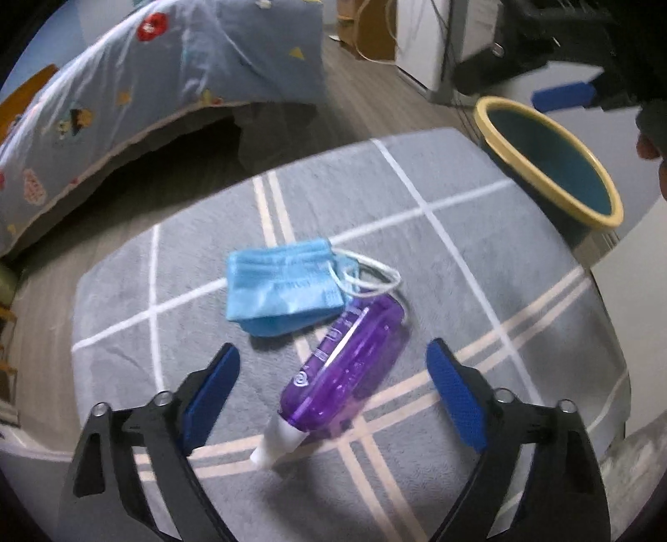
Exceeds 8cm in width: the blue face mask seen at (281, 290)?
No
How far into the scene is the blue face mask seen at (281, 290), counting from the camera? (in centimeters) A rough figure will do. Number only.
16
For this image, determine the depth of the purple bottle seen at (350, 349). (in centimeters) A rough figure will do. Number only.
13
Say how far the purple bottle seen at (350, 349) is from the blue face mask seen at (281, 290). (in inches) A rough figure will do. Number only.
2
